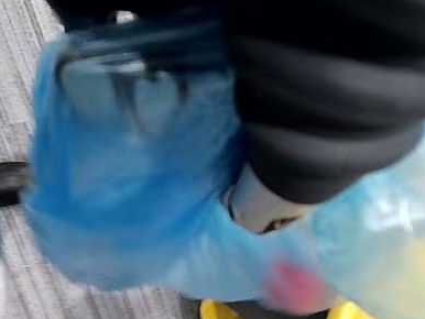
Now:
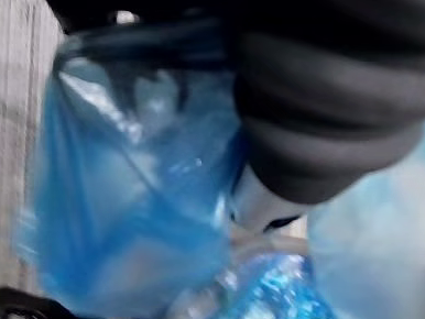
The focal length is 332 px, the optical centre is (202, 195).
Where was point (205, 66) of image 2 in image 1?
on the gripper
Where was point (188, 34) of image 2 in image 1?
on the gripper
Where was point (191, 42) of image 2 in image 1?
on the gripper
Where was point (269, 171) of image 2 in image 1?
on the gripper
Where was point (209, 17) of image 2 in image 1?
on the gripper
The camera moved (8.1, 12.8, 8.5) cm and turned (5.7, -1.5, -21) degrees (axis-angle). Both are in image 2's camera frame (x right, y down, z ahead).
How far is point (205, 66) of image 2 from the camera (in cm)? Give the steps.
Same point in image 1: it moves with the camera, so can't triangulate
Estimated depth ≈ 8.4 cm
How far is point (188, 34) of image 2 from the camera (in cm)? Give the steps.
Same point in image 1: it moves with the camera, so can't triangulate
Estimated depth ≈ 8.1 cm
